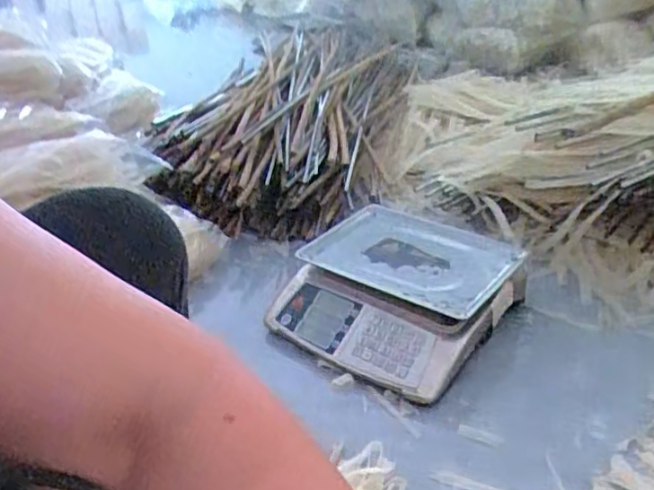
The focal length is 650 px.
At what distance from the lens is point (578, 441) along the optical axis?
89.2 cm

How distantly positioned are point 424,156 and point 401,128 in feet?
1.001

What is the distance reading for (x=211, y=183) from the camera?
1443 millimetres

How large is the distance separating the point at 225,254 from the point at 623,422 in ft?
2.724

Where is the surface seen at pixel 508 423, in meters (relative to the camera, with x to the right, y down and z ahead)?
(0.263, 0.258, 0.935)

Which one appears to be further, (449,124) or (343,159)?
(449,124)

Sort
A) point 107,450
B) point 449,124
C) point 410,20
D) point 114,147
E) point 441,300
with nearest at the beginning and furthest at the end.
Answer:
point 107,450 → point 441,300 → point 114,147 → point 449,124 → point 410,20

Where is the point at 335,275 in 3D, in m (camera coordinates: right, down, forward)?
(0.015, 0.051, 1.102)

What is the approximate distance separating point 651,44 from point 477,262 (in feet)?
5.185

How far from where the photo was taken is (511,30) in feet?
8.822

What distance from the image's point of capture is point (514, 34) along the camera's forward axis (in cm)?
269.5

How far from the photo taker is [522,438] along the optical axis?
902mm

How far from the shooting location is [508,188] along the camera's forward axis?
134.4cm

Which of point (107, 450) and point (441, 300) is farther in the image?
point (441, 300)

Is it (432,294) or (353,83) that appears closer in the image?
(432,294)

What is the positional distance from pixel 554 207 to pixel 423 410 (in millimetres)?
549

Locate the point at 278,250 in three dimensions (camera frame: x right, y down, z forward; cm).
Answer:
(-10.3, 1.3, 138.9)

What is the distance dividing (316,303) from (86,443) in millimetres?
854

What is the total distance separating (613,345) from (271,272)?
0.669m

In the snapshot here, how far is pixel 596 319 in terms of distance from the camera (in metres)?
1.137

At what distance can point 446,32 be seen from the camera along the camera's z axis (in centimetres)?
246.4

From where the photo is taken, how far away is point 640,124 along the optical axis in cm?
111.8

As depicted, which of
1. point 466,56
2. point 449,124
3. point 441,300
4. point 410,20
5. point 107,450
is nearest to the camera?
point 107,450
